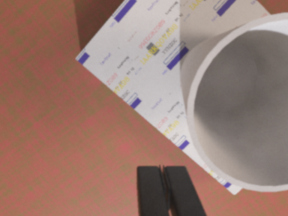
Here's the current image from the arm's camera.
1. Is the cup at (x=276, y=100) right of the gripper or left of it?
1) right
2) left
1)
2. Can you tell how far the cup at (x=276, y=100) is from the camera?
1) 91 mm
2) 381 mm
3) 186 mm
4) 45 mm
3)
